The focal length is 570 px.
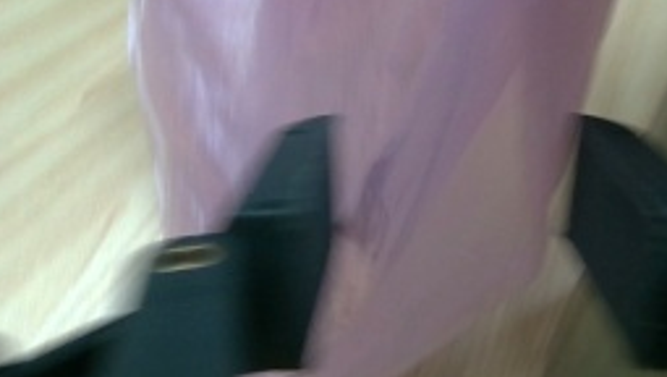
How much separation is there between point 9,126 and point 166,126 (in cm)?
7.2

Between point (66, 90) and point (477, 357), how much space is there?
9.43 inches

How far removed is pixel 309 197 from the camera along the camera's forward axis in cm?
8.4

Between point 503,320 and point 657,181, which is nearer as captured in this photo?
point 657,181

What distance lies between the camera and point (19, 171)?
0.272 metres

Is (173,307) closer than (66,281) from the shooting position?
Yes

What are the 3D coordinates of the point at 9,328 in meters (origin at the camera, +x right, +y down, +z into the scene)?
(-0.116, 0.050, 0.226)

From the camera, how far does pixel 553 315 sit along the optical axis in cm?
22.8

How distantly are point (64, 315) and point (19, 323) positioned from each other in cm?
1.5

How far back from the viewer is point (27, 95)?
11.96 inches

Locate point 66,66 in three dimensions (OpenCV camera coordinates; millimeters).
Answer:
(-140, -65, 318)

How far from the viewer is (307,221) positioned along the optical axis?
8.1 centimetres

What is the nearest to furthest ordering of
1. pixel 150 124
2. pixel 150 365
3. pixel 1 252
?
pixel 150 365 → pixel 1 252 → pixel 150 124

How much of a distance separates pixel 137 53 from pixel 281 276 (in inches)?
10.73

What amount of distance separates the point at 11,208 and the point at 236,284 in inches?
8.82

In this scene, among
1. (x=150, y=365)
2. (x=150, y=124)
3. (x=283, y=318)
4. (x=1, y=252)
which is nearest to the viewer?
(x=150, y=365)

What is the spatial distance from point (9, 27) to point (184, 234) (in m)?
0.183

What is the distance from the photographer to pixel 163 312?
0.066 m

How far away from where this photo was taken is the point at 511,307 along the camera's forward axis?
23.0cm

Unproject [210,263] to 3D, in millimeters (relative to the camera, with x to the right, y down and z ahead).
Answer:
(-15, 9, 73)

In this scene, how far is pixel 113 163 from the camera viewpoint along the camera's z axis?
276 mm

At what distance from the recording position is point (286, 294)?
8.3 cm
